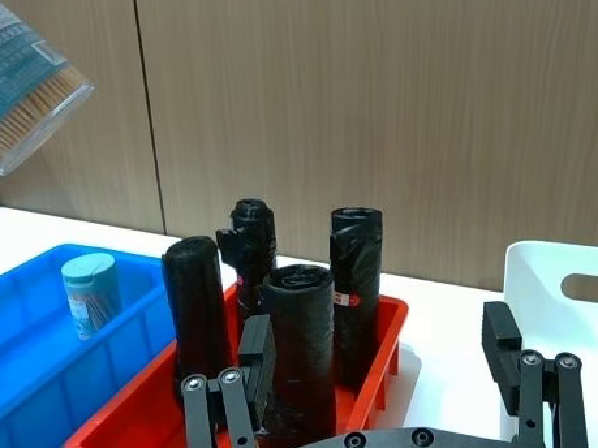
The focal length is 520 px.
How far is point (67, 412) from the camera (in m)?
0.400
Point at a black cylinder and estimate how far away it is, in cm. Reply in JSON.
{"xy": [356, 227], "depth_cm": 42.6}
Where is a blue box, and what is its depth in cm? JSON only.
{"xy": [13, 413], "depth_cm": 35.0}
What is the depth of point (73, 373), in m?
0.399
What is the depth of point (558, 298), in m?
0.504
